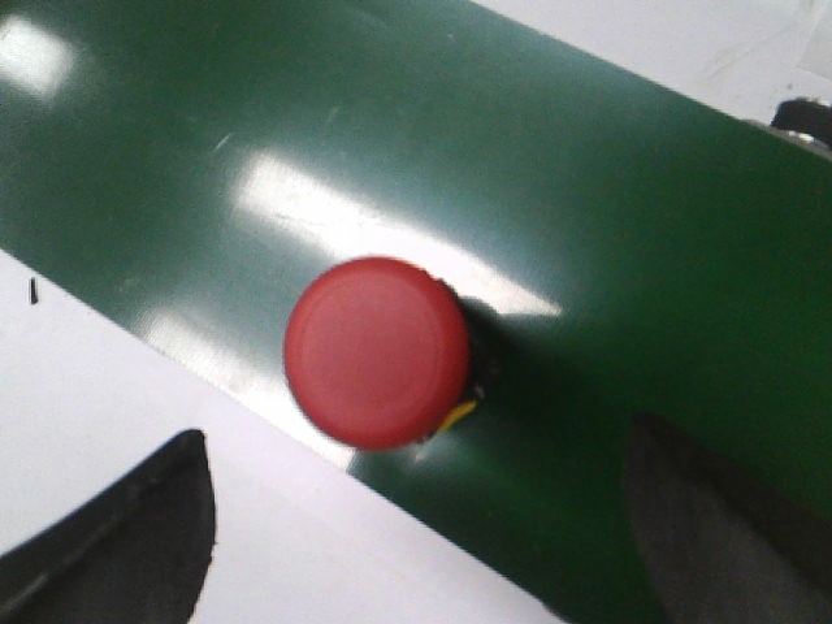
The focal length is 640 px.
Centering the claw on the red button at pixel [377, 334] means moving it 0.009 m left and 0.028 m up.
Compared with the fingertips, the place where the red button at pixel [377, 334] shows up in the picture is higher.
